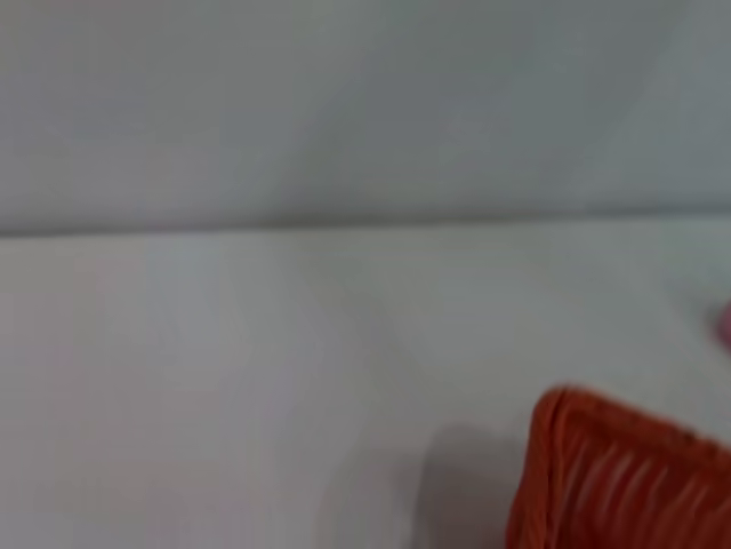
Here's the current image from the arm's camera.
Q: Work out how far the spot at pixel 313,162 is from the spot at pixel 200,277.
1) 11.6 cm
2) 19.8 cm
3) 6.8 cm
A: 1) 11.6 cm
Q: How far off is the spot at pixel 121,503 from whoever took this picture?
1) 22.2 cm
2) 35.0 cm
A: 2) 35.0 cm
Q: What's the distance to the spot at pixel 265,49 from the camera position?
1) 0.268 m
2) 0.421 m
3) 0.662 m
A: 2) 0.421 m
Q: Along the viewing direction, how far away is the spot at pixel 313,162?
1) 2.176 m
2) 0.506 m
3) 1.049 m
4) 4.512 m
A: 2) 0.506 m
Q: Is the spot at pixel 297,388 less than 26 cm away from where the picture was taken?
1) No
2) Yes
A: 1) No
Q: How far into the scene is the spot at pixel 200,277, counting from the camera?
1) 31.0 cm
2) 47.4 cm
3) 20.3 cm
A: 2) 47.4 cm
